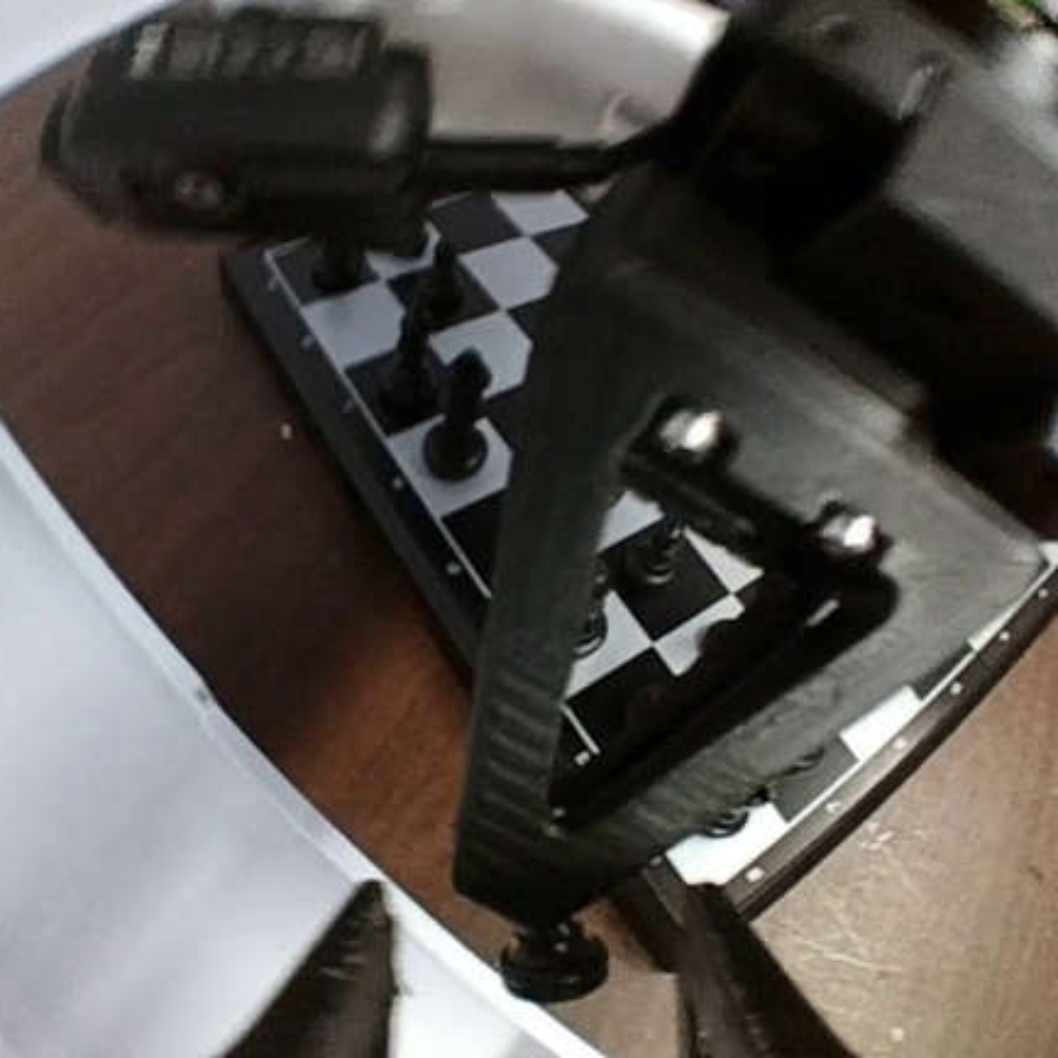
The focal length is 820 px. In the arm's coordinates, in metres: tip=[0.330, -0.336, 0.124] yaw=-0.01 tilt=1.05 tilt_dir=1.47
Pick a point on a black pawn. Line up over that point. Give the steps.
Black pawn: at (453, 445)
Where the gripper would land: (541, 920)
Error right in the picture: about -0.012 m
Error up in the picture: about 0.138 m
Picture right, in the arm's axes = (cos(yaw), sin(yaw)) = (cos(-0.01), sin(-0.01)) = (1.000, -0.010)
Picture up, in the arm's axes = (-sin(yaw), cos(yaw)) = (0.010, 1.000)
Move = error right * picture right + error up * picture up = -0.012 * (1.000, -0.010) + 0.138 * (0.010, 1.000) = (-0.011, 0.138) m
New position = tip + move = (0.330, -0.336) + (-0.011, 0.138) = (0.319, -0.198) m
Length of the move = sqrt((-0.011)^2 + 0.138^2) = 0.138 m
Lined up to begin with (within 0.02 m)? 0.138 >= 0.02, so no
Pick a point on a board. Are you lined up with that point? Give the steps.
Board: at (328, 348)
Where the gripper would land: (541, 920)
Error right in the picture: about -0.056 m
Error up in the picture: about 0.179 m
Picture right, in the arm's axes = (cos(yaw), sin(yaw)) = (cos(-0.01), sin(-0.01)) = (1.000, -0.010)
Picture up, in the arm's axes = (-sin(yaw), cos(yaw)) = (0.010, 1.000)
Move = error right * picture right + error up * picture up = -0.056 * (1.000, -0.010) + 0.179 * (0.010, 1.000) = (-0.054, 0.180) m
New position = tip + move = (0.330, -0.336) + (-0.054, 0.180) = (0.276, -0.156) m
Length of the move = sqrt((-0.054)^2 + 0.180^2) = 0.188 m
Lined up (within 0.02 m)? 0.188 >= 0.02, so no
